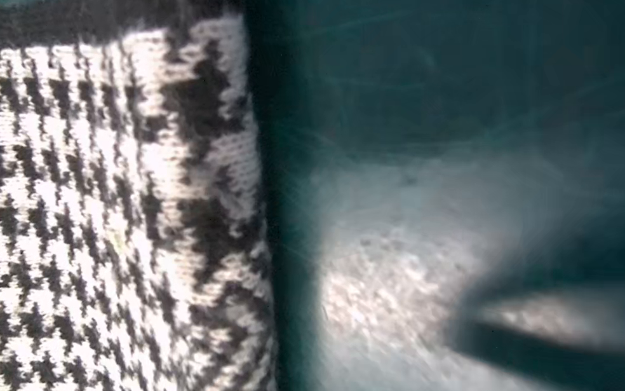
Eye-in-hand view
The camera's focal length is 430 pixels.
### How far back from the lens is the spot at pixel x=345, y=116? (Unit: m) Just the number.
0.108

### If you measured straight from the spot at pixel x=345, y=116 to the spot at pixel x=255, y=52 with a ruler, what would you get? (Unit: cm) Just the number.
2.9

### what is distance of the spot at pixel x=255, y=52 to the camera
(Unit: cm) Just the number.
11.4

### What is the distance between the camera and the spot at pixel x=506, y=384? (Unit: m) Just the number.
0.108

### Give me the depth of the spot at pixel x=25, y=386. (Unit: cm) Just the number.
18.2

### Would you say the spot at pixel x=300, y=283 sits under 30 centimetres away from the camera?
yes

